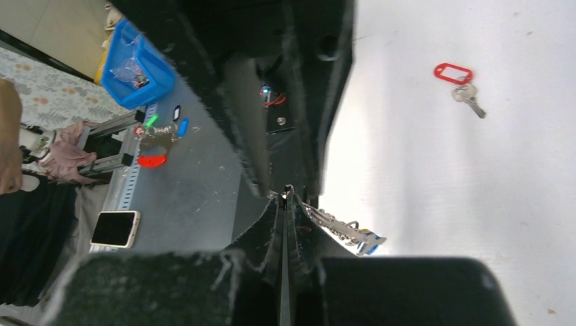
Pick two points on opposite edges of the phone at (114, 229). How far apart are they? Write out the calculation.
True span ≈ 8.1 cm
Edge pixels: (113, 247), (117, 211)
Span in pixels = √((117 - 113)² + (247 - 211)²) = 36 px
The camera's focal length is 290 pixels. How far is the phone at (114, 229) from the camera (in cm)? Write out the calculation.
Depth = focal length × true span / span in pixels = 290 × 8.1 / 36 = 65.2 cm
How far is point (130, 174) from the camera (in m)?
0.72
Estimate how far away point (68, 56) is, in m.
2.11
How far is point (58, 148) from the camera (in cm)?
81.3
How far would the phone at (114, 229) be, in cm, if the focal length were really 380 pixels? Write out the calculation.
Depth = focal length × true span / span in pixels = 380 × 8.1 / 36 = 85.5 cm
